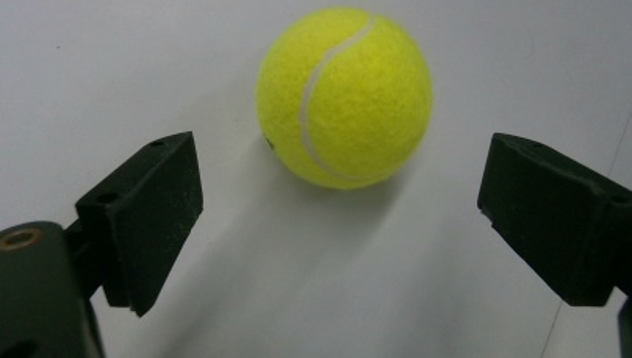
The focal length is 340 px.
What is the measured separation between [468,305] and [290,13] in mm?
179

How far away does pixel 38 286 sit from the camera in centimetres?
5.2

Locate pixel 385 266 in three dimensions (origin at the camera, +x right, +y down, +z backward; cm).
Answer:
(2.8, 3.6, -13.8)

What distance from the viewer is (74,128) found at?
0.15m

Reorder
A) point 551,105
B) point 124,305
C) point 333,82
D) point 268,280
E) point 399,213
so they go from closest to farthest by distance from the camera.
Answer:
point 124,305 < point 333,82 < point 268,280 < point 399,213 < point 551,105

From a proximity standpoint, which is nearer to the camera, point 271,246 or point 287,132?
point 287,132

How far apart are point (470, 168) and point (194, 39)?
157 millimetres

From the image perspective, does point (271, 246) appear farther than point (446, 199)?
No

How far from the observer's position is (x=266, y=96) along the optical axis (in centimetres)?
11.5

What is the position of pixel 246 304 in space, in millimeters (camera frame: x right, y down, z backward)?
(-25, 45, -123)

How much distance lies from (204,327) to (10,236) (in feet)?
0.23

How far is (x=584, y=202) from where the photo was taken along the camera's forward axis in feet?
0.22

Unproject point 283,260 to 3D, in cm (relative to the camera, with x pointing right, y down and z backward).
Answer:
(-1.2, 3.2, -13.2)

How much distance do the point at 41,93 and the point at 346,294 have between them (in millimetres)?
159

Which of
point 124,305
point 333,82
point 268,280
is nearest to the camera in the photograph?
point 124,305

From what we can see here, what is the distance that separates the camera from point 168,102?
0.16m

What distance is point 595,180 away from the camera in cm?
6.8

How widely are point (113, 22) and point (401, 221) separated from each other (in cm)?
17.6

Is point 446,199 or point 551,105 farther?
point 551,105

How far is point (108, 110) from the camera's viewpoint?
152mm

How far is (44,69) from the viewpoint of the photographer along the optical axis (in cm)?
15.7

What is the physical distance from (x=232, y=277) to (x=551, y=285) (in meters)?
0.10

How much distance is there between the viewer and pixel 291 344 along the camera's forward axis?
0.12 m
